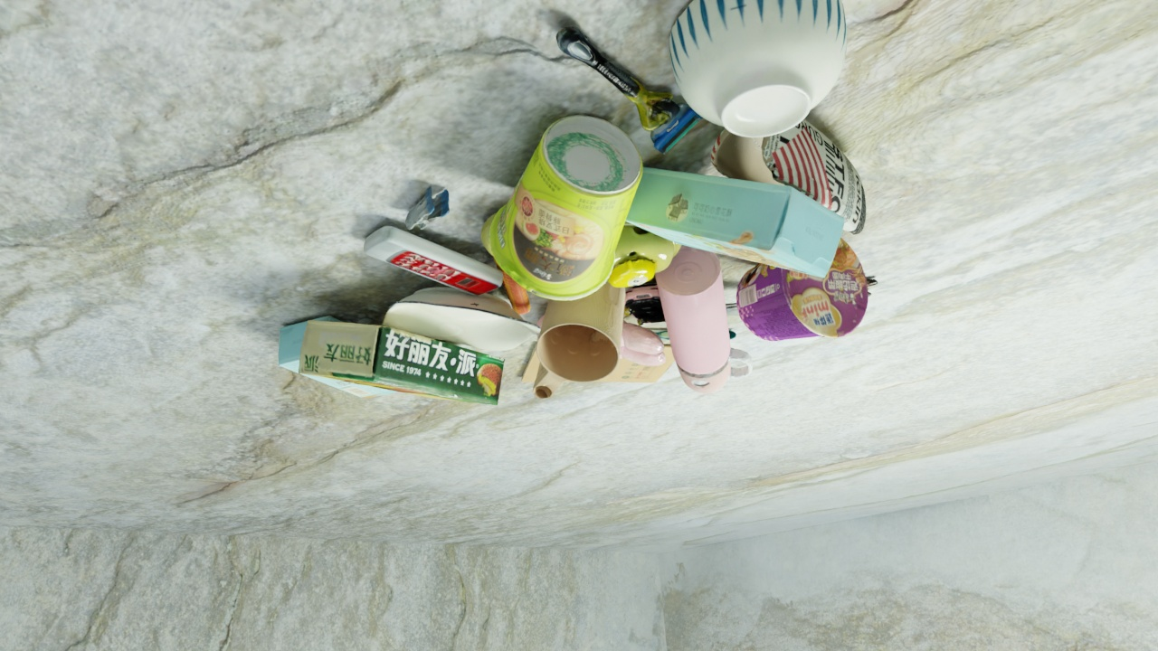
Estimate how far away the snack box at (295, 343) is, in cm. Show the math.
Opposite edges: (279, 347), (392, 391)
Actual size across the line of sight ≈ 15.2 cm
Size in the image = √((392 − 279)² + (391 − 347)²) = 121 px
Focal length ≈ 830 px
Distance = focal length × actual size ÷ size in the image = 830 × 15.2 ÷ 121 = 104.3 cm
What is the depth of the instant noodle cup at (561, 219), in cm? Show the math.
Opposite edges: (623, 132), (522, 287)
Actual size across the line of sight ≈ 14.9 cm
Size in the image = √((623 − 522)² + (287 − 132)²) = 185 px
Distance = focal length × actual size ÷ size in the image = 830 × 14.9 ÷ 185 = 66.8 cm
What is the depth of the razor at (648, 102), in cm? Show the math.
Opposite edges: (565, 27), (679, 141)
Actual size across the line of sight ≈ 11.5 cm
Size in the image = √((679 − 565)² + (141 − 27)²) = 161 px
Distance = focal length × actual size ÷ size in the image = 830 × 11.5 ÷ 161 = 59.3 cm
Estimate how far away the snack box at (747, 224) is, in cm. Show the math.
Opposite edges: (637, 191), (839, 242)
Actual size across the line of sight ≈ 16.8 cm
Size in the image = √((839 − 637)² + (242 − 191)²) = 208 px
Distance = focal length × actual size ÷ size in the image = 830 × 16.8 ÷ 208 = 67.0 cm
